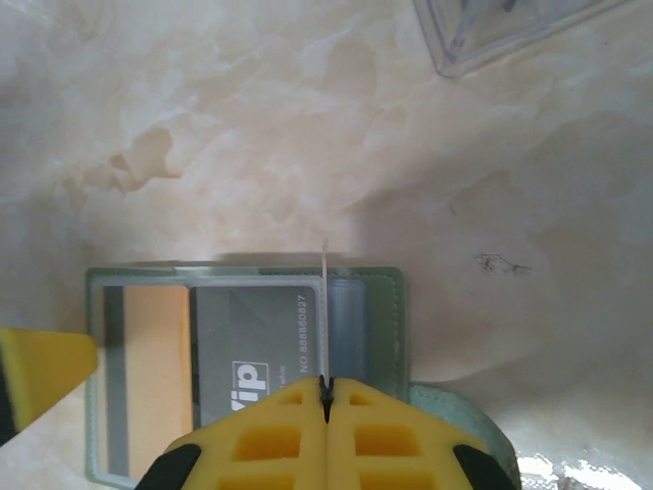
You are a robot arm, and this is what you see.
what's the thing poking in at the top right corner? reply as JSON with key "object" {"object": "clear plastic box or tray"}
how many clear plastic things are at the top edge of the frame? just one
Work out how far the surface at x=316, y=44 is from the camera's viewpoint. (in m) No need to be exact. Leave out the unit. 0.16
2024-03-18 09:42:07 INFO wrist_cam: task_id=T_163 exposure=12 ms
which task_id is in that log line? T_163
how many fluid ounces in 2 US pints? 32 US fl oz
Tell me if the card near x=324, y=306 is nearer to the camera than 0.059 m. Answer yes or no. no
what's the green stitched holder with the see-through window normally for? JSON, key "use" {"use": "holding and protecting cards"}
